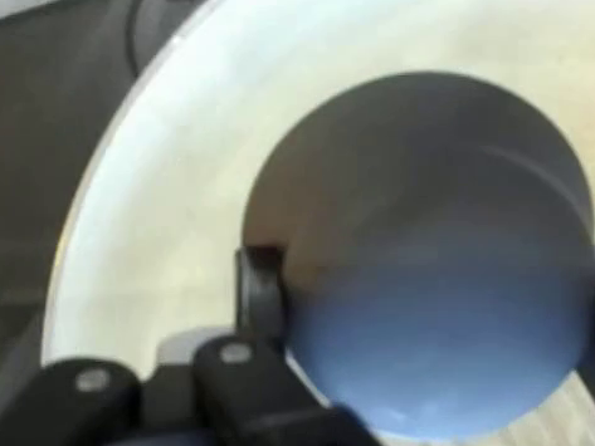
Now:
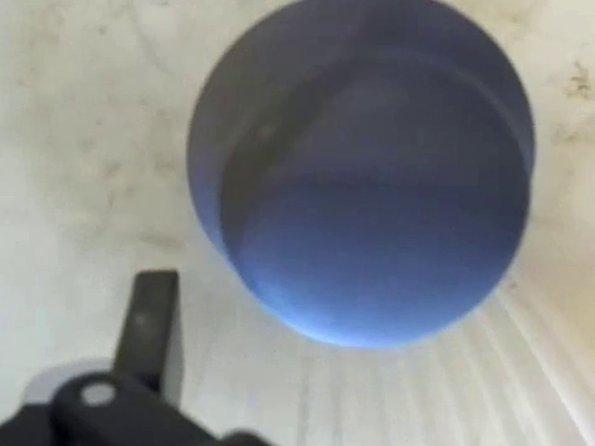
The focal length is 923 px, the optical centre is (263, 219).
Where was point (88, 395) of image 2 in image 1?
on the gripper
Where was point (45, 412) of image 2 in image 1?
on the gripper
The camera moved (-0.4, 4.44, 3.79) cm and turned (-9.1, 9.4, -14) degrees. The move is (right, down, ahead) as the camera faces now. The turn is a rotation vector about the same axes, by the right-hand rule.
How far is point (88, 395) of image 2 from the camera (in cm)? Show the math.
Match in image 1: it moves with the camera, so can't triangulate
Depth by eye ~ 11.5 cm
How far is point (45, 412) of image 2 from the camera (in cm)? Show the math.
Match in image 1: it moves with the camera, so can't triangulate
Depth by eye ~ 12.0 cm
